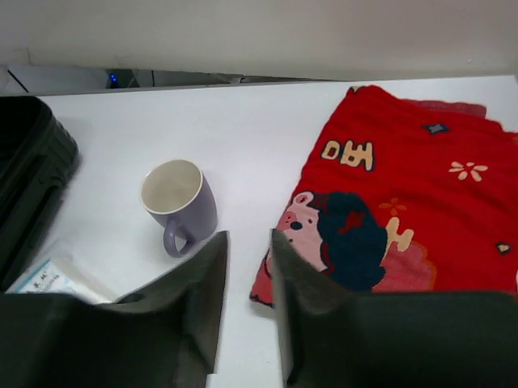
If the image centre were the origin and the x-axis pointed left, would the red cloth near (403, 204)'s x value be negative or positive?
1: negative
2: positive
1: negative
A card covers exactly one half of the image, left or right. Which half must it be if the purple mug is showing?
1: left
2: right
2: right
Which way does the purple mug travel if it's shoved inward, toward the photo's middle, right or left?
1: left
2: right
2: right
